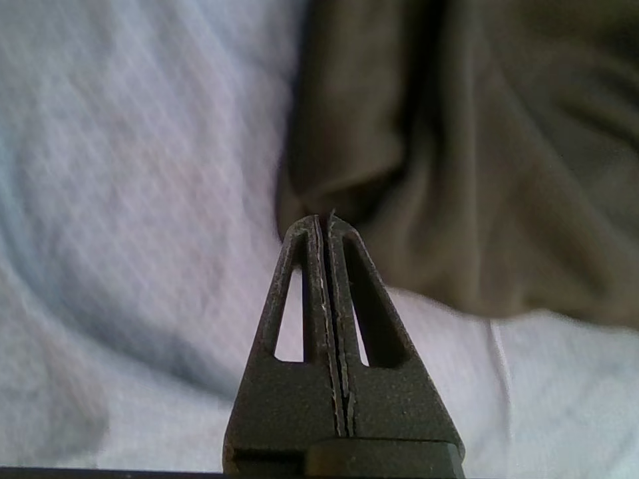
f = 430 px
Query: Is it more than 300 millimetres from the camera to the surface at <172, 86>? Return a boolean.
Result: false
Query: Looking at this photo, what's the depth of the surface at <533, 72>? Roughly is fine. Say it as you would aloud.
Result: two hundred thirty-six millimetres
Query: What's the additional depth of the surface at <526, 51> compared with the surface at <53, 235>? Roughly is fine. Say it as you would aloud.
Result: forty-nine millimetres
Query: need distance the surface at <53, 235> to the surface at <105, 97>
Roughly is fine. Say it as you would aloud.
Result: sixty-five millimetres
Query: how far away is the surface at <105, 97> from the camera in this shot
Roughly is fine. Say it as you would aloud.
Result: one hundred eighty millimetres
